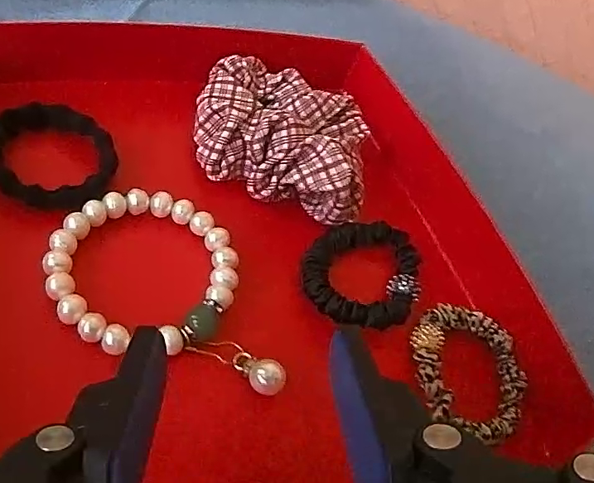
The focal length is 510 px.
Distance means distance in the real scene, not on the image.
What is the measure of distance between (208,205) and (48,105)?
8.2 centimetres

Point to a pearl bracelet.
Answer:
[137, 272]

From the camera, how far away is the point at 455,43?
42.5cm

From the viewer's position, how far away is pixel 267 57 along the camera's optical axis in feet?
0.844

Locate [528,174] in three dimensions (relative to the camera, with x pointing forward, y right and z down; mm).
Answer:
(320, 159, -43)

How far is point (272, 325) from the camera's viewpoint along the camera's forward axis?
18.3 cm

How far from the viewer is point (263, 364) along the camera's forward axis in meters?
0.161

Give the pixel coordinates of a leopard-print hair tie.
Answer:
[473,371]

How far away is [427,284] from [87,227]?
5.68 inches

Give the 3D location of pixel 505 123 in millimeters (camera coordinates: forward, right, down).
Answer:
(355, 159, -86)

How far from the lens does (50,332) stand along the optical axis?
0.488ft

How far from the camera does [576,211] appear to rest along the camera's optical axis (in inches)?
12.35

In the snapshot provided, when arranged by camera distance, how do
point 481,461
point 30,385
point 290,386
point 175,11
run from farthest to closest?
point 175,11 > point 290,386 > point 30,385 > point 481,461

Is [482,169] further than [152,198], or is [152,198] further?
[482,169]

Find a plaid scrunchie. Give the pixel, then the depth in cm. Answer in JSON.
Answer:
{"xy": [282, 144], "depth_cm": 20.2}

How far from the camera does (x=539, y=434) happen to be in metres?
0.188

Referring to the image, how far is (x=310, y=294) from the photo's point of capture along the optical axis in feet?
0.615

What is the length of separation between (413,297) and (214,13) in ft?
0.756

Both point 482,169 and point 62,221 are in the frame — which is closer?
point 62,221

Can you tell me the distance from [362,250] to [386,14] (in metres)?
0.284
